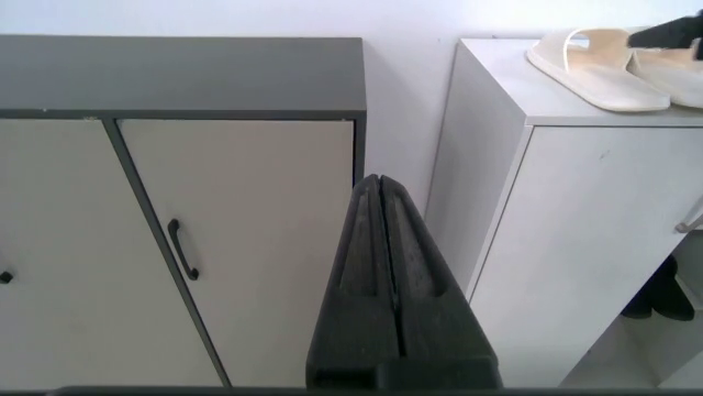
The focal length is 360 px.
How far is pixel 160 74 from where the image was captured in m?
0.485

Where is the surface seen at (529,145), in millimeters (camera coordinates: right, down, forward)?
(207, -65, 412)

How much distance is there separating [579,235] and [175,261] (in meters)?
0.595

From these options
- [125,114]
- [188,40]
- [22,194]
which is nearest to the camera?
[125,114]

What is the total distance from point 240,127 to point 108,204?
0.749 feet

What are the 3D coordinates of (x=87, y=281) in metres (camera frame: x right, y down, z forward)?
(-0.423, 0.127, 0.585)

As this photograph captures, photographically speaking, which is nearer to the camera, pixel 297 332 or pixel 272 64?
pixel 272 64

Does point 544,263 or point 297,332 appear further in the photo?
point 297,332

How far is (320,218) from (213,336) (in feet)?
1.246

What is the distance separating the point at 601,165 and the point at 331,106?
0.330 m

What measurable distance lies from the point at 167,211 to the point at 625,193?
1.973 feet

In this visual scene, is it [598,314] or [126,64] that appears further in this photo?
[598,314]

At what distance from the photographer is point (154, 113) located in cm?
40.0

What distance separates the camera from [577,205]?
0.474m

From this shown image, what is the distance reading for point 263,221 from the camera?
1.631 feet

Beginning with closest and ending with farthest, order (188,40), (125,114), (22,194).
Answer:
(125,114)
(22,194)
(188,40)

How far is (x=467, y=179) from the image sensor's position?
0.594 m

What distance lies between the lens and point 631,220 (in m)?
0.495

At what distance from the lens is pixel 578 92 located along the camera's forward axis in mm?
437

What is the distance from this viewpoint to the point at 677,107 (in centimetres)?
41.3

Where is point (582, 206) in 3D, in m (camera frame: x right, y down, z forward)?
(0.308, 0.005, 0.474)

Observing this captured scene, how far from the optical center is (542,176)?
0.441 metres

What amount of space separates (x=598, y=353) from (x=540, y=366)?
27.7 cm
